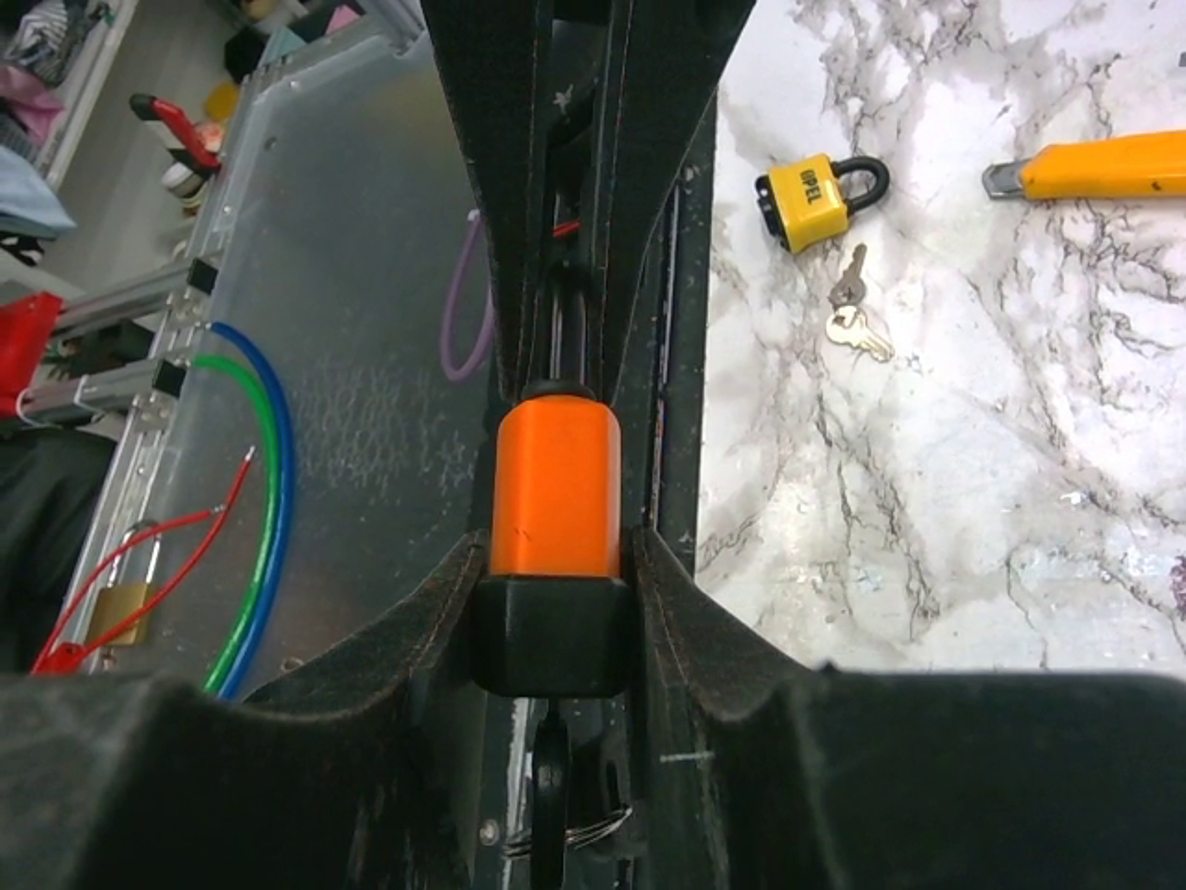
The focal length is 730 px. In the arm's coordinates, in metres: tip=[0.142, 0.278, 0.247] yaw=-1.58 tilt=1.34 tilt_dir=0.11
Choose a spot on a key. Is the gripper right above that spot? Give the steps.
Key: at (845, 329)
Going straight down, the gripper lands at: (819, 681)
Offset right in the picture ≈ 0.041 m
Offset up in the picture ≈ 0.179 m
Picture right, in the arm's axes = (cos(yaw), sin(yaw)) = (cos(-1.58), sin(-1.58)) = (-0.009, -1.000)
Picture up, in the arm's axes = (-sin(yaw), cos(yaw)) = (1.000, -0.009)
Move = offset right × picture right + offset up × picture up = 0.041 × (-0.009, -1.000) + 0.179 × (1.000, -0.009) = (0.179, -0.043) m
Goal = tip + move = (0.142, 0.278) + (0.179, -0.043) = (0.321, 0.235) m
Length of the move = √(0.179² + (-0.043)²) = 0.184 m
Lined up (within 0.02 m)? 0.184 ≥ 0.02, so no
